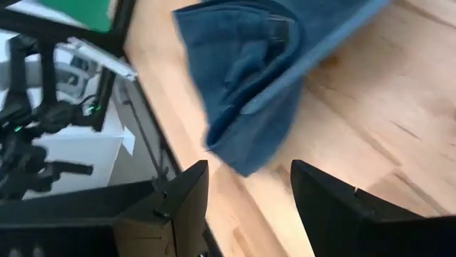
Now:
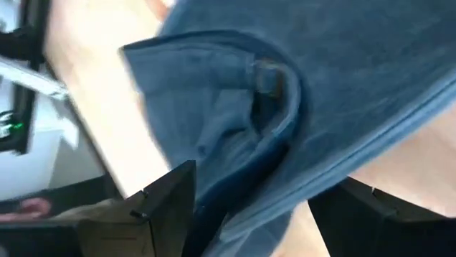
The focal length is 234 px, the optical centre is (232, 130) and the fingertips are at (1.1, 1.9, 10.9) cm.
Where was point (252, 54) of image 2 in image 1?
[267, 11]
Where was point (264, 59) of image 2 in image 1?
[275, 15]
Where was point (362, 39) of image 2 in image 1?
out of view
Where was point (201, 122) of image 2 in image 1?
[229, 66]
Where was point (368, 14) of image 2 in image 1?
out of view
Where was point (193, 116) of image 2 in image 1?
[223, 62]
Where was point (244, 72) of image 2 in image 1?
[262, 25]
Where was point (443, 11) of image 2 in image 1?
out of view
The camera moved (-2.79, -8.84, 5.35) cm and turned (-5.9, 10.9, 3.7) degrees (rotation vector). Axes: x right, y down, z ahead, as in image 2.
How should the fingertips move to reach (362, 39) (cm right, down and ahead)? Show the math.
Same point in image 1: out of view, so can't triangulate
Depth ≈ 12.2 cm
Right of the camera = (x − centre x) × depth / focal length = (362 − 232) × 12.2 / 234 = 6.8 cm
Down from the camera = (y − centre y) × depth / focal length = (39 − 130) × 12.2 / 234 = -4.7 cm
Offset = (right, down, depth) − fingertips = (6.8, -4.7, 12.2) − (1.1, 1.9, 10.9) = (5.7, -6.6, 1.3) cm
Between the fingers? no
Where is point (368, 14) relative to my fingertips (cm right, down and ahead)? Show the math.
Same point in image 1: out of view, so can't triangulate
Depth ≈ 12.0 cm
Right of the camera = (x − centre x) × depth / focal length = (368 − 232) × 12.0 / 234 = 7.0 cm
Down from the camera = (y − centre y) × depth / focal length = (14 − 130) × 12.0 / 234 = -5.9 cm
Offset = (right, down, depth) − fingertips = (7.0, -5.9, 12.0) − (1.1, 1.9, 10.9) = (5.9, -7.8, 1.1) cm
Between the fingers? no
